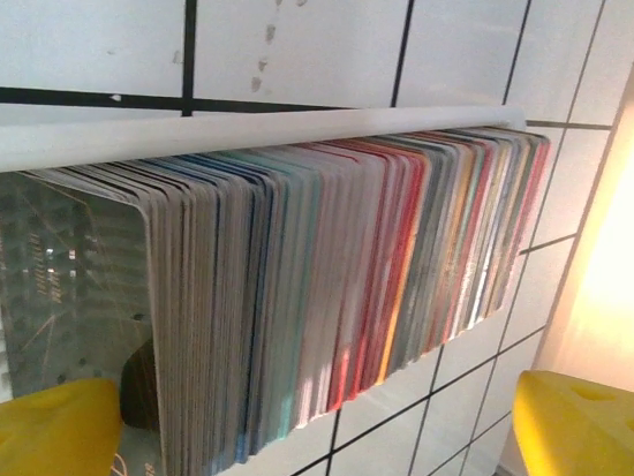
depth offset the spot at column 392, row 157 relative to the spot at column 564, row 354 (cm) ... -36.3
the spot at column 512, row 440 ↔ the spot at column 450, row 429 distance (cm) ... 20.3
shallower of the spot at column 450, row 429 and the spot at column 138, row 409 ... spot at column 138, row 409
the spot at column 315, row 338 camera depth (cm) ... 13.2
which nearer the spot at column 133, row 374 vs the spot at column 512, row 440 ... spot at column 133, row 374
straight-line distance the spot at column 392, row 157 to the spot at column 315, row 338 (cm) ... 5.7
